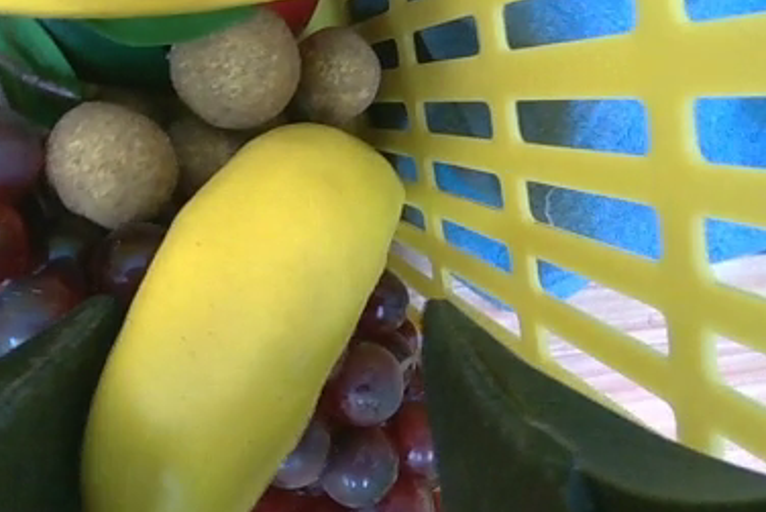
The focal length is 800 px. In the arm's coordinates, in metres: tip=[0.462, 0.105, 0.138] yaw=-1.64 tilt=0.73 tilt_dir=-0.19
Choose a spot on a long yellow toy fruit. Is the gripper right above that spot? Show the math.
Long yellow toy fruit: pixel (239, 325)
Spot straight below the gripper: (269, 321)
Gap right in the image ≈ -0.006 m
Gap up in the image ≈ 0.007 m
Image right, in the arm's axes = (cos(yaw), sin(yaw)) = (cos(-1.64), sin(-1.64)) = (-0.069, -0.998)
Image up, in the arm's axes = (-sin(yaw), cos(yaw)) = (0.998, -0.069)
Move = gap right × image right + gap up × image up = -0.006 × (-0.069, -0.998) + 0.007 × (0.998, -0.069) = (0.007, 0.006) m
Target = tip + move = (0.462, 0.105) + (0.007, 0.006) = (0.469, 0.111) m
Length of the move = √(0.007² + 0.006²) = 0.009 m
Lined up (within 0.02 m)? 0.009 < 0.02, so yes
